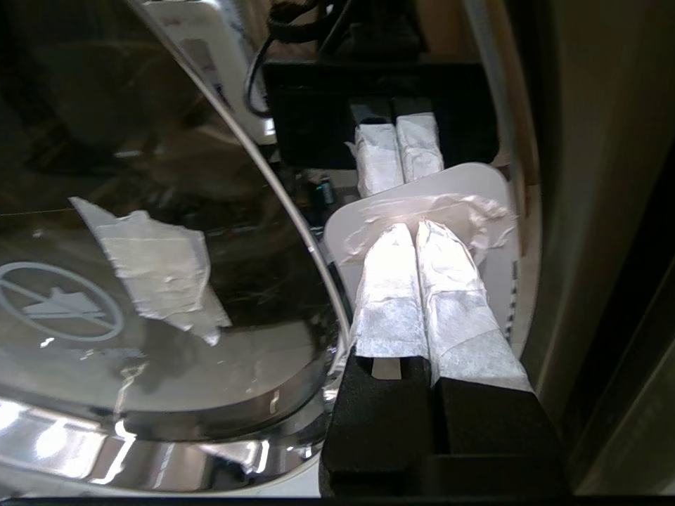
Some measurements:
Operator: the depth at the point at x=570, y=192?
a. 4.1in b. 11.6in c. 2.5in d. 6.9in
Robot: d
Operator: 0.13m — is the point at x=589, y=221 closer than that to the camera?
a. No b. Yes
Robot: a
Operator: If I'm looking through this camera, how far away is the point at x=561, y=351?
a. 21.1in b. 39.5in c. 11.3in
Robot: c
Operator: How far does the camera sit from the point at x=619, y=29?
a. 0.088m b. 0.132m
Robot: b
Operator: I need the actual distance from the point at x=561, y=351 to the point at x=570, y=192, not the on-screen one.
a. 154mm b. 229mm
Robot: a
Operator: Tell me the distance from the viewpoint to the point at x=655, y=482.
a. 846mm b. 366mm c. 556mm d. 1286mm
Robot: b
